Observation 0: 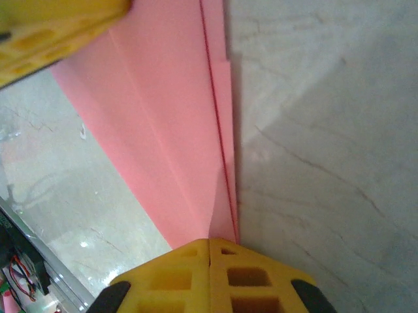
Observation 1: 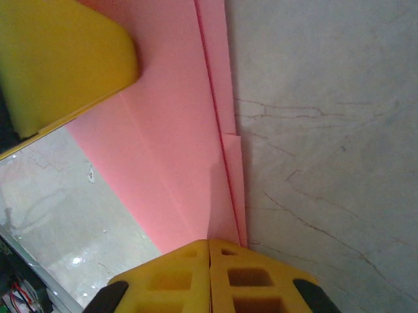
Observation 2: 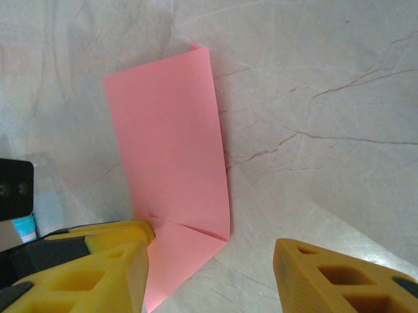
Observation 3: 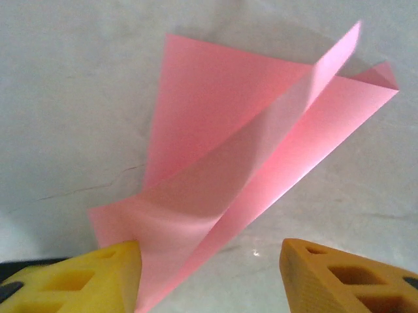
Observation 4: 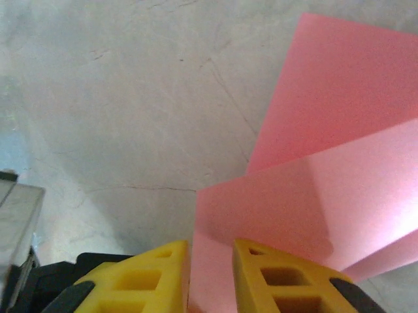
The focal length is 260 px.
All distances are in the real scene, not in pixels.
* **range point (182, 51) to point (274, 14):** 4 centimeters
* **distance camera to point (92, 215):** 20 centimeters
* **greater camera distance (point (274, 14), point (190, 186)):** point (190, 186)
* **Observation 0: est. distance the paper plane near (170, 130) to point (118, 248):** 10 centimeters
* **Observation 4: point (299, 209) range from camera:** 8 centimeters
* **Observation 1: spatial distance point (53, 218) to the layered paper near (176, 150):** 16 centimeters
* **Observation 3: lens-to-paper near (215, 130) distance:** 11 centimeters
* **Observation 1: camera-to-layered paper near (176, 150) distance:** 9 centimeters
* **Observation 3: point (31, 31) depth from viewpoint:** 14 centimeters
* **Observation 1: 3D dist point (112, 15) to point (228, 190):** 7 centimeters
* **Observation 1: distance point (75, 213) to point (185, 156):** 12 centimeters
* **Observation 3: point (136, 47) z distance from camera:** 12 centimeters
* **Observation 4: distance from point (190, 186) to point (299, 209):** 6 centimeters
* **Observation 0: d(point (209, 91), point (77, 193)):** 13 centimeters
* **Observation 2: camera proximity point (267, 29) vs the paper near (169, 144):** point (267, 29)
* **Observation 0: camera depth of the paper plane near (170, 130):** 8 centimeters
